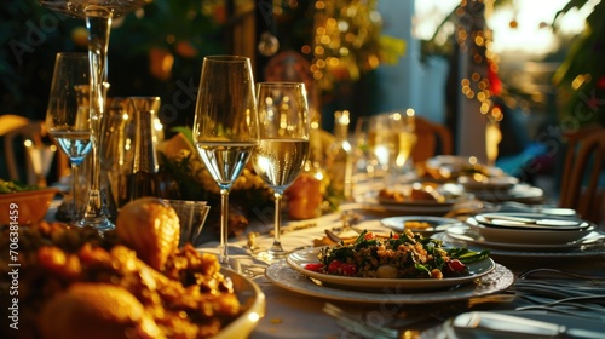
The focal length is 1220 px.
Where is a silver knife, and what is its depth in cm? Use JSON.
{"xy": [533, 222], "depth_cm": 181.4}
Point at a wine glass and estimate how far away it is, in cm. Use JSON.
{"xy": [226, 126], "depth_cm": 156.6}
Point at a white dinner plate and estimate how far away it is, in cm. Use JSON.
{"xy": [389, 294], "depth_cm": 138.9}
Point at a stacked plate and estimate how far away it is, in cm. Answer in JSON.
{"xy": [524, 231], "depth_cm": 174.4}
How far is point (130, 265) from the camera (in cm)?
117.4
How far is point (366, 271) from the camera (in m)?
1.432
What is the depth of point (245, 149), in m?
1.574
